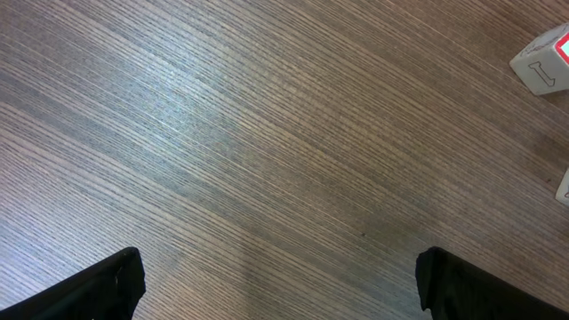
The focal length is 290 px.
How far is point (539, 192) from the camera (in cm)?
19.8
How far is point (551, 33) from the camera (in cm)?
17.6
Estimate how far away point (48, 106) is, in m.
0.185
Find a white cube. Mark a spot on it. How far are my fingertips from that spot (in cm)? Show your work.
Where the fingertips would meet: pixel (283, 263), depth ≈ 9.5 cm
White cube: pixel (542, 64), depth ≈ 17.5 cm
Ahead = object depth - fingertip depth = 17.5 - 9.5 = 8.0 cm
Right of the fingertips ≈ 15.8 cm
Down from the fingertips ≈ -9.3 cm
Total distance = √(ahead² + right² + down²) = √(8.0² + 15.8² + (-9.3)²) = 20.0 cm
